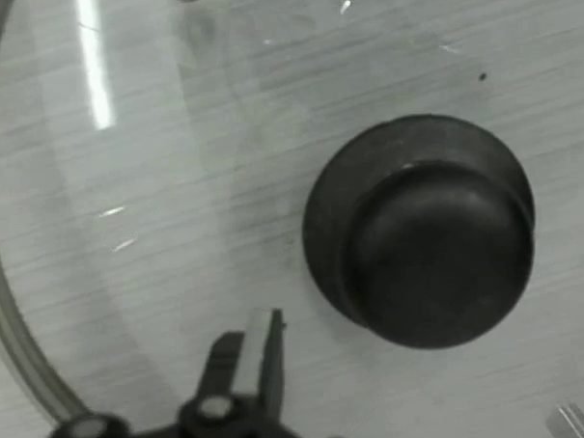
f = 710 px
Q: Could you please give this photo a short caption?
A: Gripper near a clear lid's black knob
Q: What's the distance to the lid at (156, 177) from the camera position? [m]
A: Looking through the camera, the lid at (156, 177) is about 0.211 m away.
Q: How far from the camera would you say pixel (577, 8) is? [m]
A: The camera depth at pixel (577, 8) is 0.199 m.
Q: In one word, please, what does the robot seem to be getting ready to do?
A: Grasping
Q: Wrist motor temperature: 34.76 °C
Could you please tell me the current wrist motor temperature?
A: The wrist motor temperature is 34.76 °C.
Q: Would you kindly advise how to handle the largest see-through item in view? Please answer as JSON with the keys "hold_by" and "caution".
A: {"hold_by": "the round black knob", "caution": "lift slowly and keep it level, as it may be breakable"}
